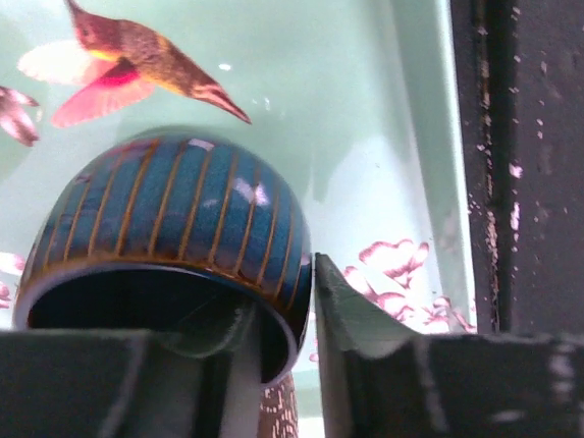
### Give the depth of the spot at pixel <18, 26> relative to the camera. A rough figure will do.
about 119 mm

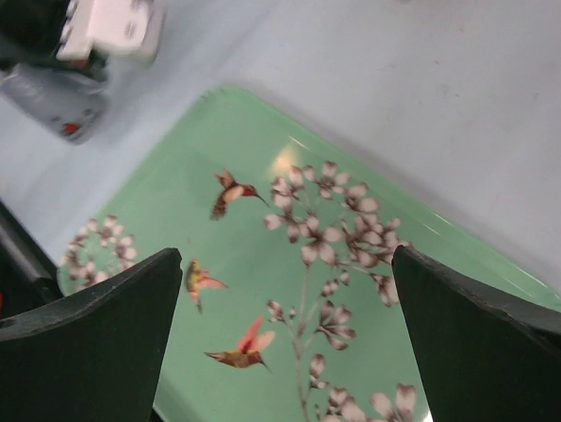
### Give the depth of the spot at pixel <552, 278> relative to the camera. A rough figure will do.
about 309 mm

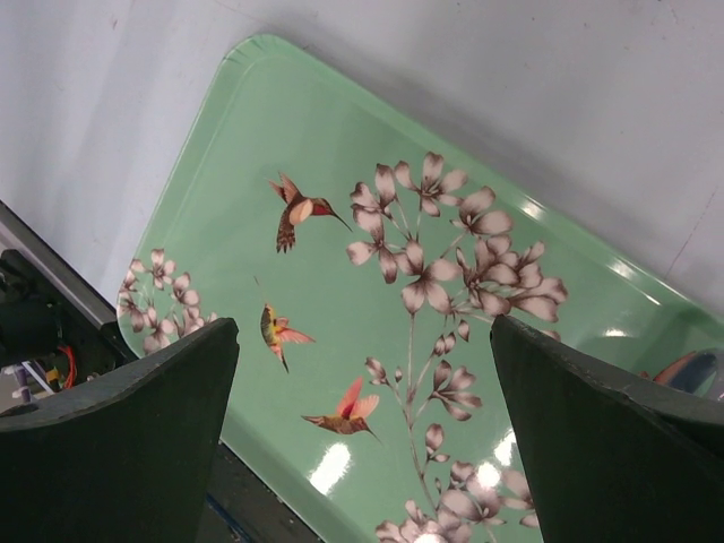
### Give the depth of the spot at pixel <191, 450> relative to the camera. A rough figure will do.
about 110 mm

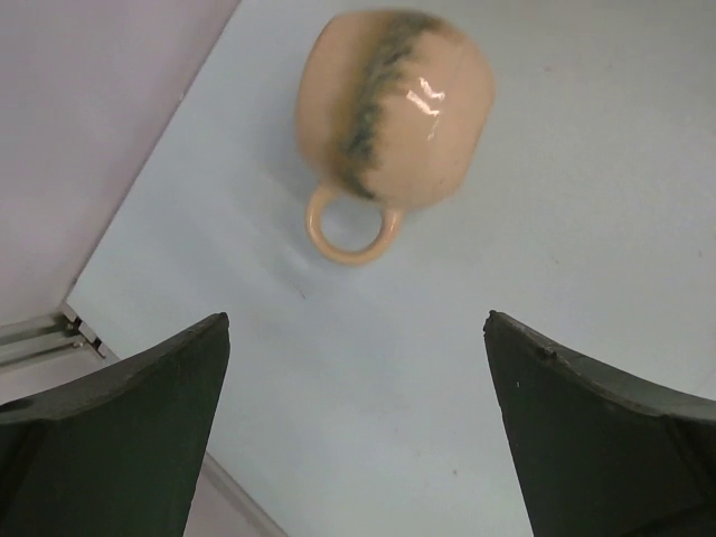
### Give the depth of the spot at pixel <420, 448> relative to the camera. A rough figure will do.
about 310 mm

